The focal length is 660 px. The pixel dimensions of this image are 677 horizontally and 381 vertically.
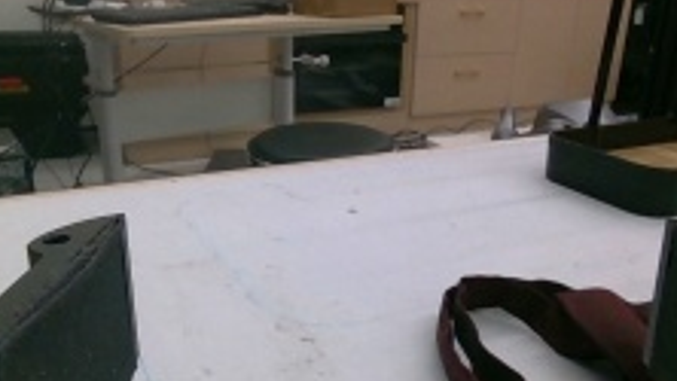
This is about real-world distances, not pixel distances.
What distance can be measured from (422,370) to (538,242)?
142 millimetres

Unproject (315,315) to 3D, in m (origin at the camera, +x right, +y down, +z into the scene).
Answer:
(-0.010, 0.052, 0.272)

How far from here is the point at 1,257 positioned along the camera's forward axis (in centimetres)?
31.5

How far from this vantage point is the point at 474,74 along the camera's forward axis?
3.127m

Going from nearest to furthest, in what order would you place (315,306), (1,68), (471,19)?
(315,306) → (1,68) → (471,19)

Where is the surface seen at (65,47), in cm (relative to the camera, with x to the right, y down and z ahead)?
(-100.4, -52.6, 243.9)

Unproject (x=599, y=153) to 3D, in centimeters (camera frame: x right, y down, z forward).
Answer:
(15.9, -2.2, 40.9)

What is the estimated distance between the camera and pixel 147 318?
265mm

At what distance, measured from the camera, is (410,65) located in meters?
2.973

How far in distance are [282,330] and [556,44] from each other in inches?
129.43

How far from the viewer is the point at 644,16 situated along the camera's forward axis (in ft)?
11.173

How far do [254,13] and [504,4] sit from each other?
174.8 centimetres

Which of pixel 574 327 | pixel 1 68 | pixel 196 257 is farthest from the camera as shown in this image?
pixel 1 68

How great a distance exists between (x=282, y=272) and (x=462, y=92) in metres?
2.927

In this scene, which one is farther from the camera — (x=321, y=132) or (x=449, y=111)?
(x=449, y=111)

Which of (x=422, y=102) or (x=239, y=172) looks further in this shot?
(x=422, y=102)

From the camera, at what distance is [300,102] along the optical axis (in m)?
2.839

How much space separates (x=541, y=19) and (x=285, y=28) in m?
2.008

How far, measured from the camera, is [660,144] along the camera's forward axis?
0.509 metres

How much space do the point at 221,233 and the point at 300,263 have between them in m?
0.057

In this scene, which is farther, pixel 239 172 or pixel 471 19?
pixel 471 19

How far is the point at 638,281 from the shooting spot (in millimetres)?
309

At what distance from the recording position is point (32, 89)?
2440 millimetres
